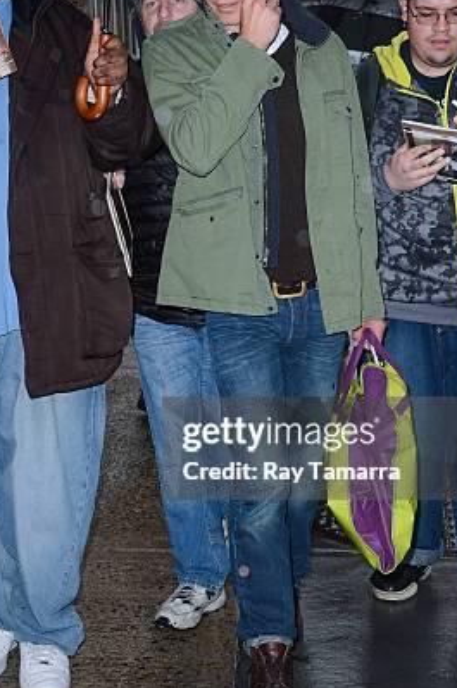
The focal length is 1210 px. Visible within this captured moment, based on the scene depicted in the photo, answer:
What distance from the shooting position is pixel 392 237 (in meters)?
3.95

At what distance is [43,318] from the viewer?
10.9 feet

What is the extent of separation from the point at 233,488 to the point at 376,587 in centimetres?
95

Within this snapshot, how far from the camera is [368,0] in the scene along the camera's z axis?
350 inches

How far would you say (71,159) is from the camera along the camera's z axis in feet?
10.9

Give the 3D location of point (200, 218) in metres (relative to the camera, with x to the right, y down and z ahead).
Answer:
(-0.08, -0.36, 3.44)

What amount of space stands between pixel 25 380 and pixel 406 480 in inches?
49.6

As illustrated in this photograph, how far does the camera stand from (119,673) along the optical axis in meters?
3.75

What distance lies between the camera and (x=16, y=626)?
364 centimetres

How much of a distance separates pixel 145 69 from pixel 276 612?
163 cm

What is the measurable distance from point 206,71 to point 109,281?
656 mm

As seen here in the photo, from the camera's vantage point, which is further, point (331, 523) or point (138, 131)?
point (331, 523)

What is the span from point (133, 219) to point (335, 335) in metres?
0.84

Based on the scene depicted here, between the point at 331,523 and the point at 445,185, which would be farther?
the point at 331,523

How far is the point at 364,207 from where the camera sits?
361 centimetres

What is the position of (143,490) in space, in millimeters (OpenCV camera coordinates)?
(-363, 629, 5266)

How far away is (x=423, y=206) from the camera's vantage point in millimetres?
3898

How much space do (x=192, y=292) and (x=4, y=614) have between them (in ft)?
3.71

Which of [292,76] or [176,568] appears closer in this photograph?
[292,76]

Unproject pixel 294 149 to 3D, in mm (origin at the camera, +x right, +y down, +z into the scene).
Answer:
(188, -559, 3447)

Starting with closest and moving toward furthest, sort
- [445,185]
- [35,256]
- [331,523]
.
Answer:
1. [35,256]
2. [445,185]
3. [331,523]

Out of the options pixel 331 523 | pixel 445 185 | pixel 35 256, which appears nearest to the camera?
pixel 35 256

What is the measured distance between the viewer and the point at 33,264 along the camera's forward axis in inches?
129
